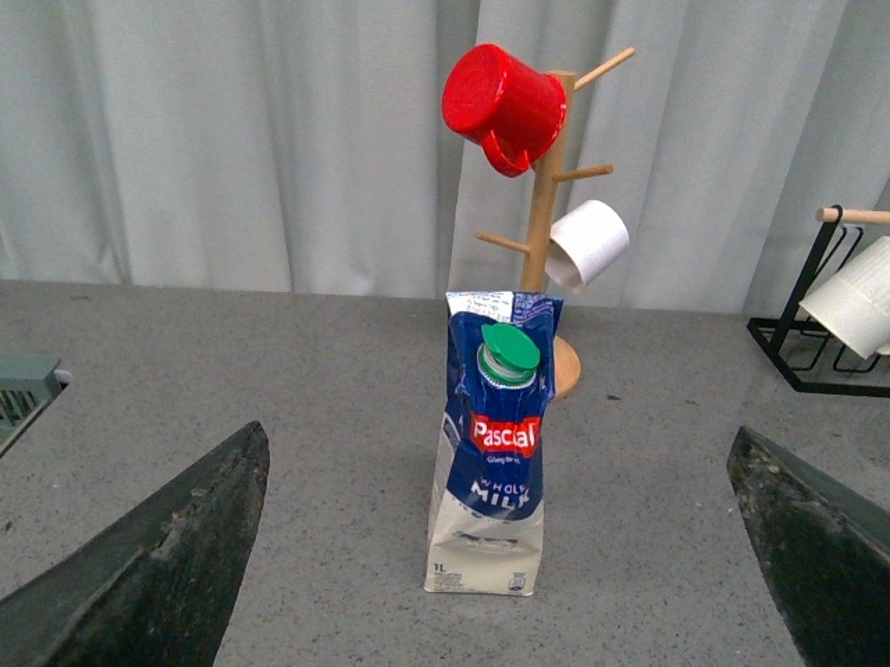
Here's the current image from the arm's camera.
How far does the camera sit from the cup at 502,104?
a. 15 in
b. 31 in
a
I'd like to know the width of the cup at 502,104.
4 in
